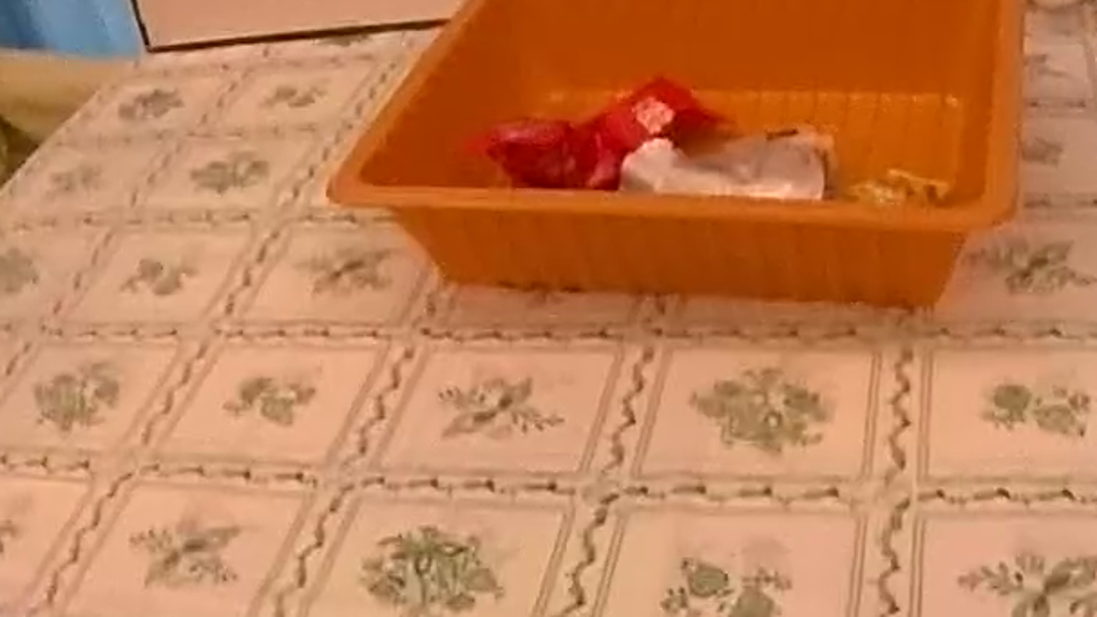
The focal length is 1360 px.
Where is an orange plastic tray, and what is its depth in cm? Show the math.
Position in the image: (721, 250)
Endpoints: (362, 132), (1020, 132)
Size in pixels = 1020 - 362 = 658 px
True size ~ 27.7 cm
Distance = focal length * true size / size in pixels = 1360 * 27.7 / 658 = 57.3 cm
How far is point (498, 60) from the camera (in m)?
0.661
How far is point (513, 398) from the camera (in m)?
0.521
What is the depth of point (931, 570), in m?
0.428
